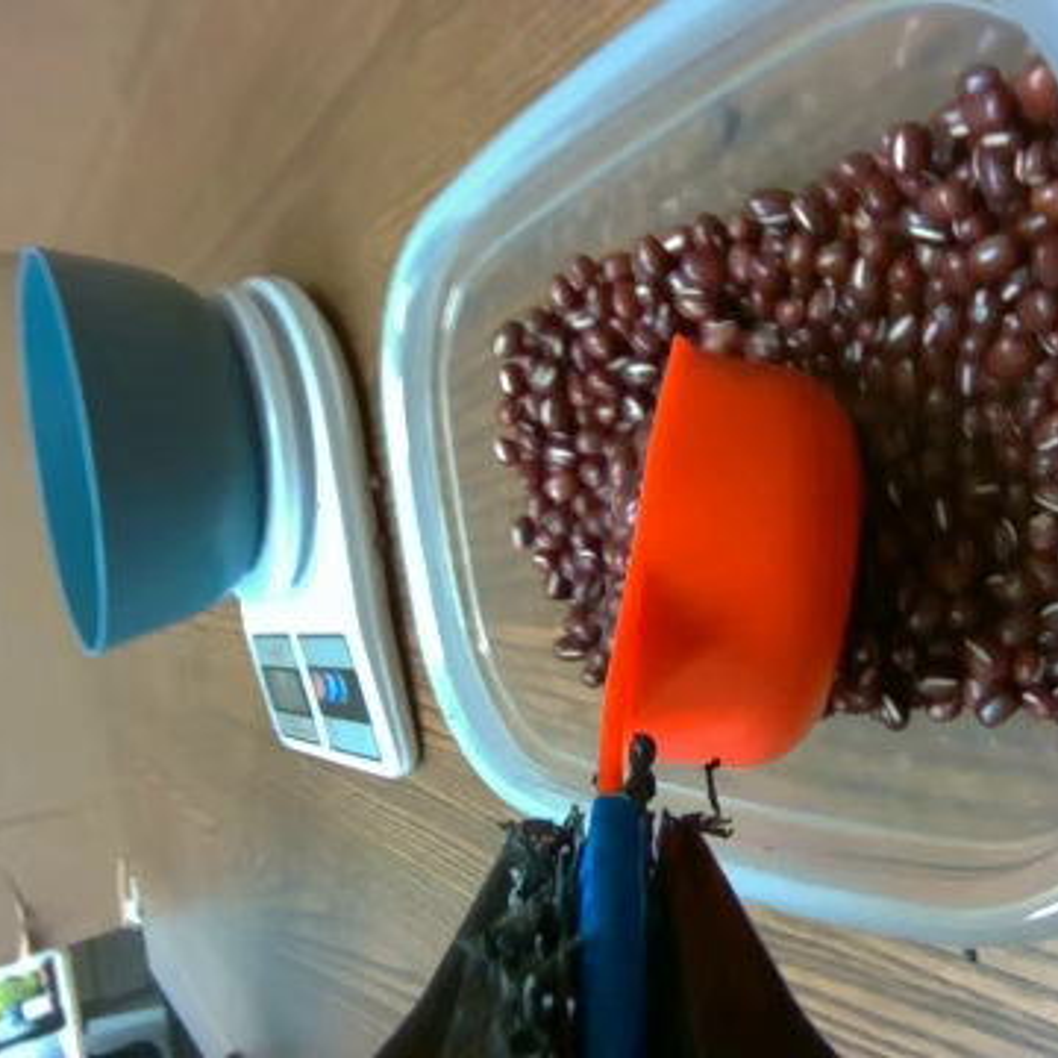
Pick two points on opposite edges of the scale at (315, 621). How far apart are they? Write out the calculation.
True size ≈ 21.4 cm
Opposite edges: (261, 277), (341, 761)
Size in the image = √((341 - 261)² + (761 - 277)²) = 491 px
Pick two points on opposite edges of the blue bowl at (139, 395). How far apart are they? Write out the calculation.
True size ≈ 13.9 cm
Opposite edges: (119, 264), (174, 622)
Size in the image = √((174 - 119)² + (622 - 264)²) = 362 px
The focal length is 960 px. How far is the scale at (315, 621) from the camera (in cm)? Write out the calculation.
Distance from the camera = focal length × true size / size in the image = 960 × 21.4 / 491 = 41.8 cm
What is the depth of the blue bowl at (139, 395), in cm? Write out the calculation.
Distance from the camera = focal length × true size / size in the image = 960 × 13.9 / 362 = 36.9 cm
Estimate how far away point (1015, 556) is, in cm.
14.1
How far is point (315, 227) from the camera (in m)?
0.417
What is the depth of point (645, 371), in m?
0.176
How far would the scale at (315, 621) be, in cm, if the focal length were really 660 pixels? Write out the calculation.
Distance from the camera = focal length × true size / size in the image = 660 × 21.4 / 491 = 28.8 cm
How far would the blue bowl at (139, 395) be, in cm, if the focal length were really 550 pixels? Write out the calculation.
Distance from the camera = focal length × true size / size in the image = 550 × 13.9 / 362 = 21.1 cm
